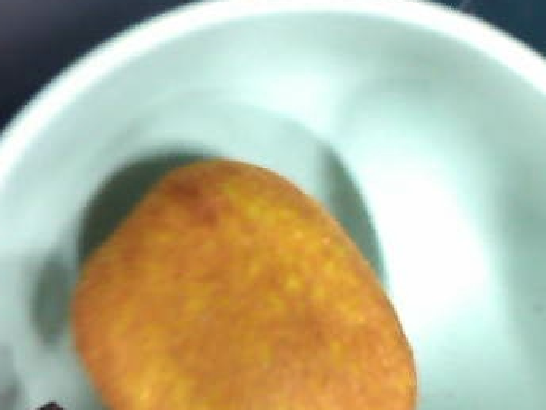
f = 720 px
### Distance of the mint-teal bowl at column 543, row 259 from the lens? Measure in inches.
approximately 6.1 inches

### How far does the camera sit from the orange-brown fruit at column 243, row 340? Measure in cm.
approximately 12.6 centimeters

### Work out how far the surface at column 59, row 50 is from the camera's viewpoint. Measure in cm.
approximately 17.2 centimeters

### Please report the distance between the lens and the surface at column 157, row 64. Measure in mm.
approximately 124 millimeters

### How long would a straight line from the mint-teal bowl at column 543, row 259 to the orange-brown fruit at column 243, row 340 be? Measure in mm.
approximately 73 millimeters

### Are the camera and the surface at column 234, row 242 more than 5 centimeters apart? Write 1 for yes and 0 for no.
1

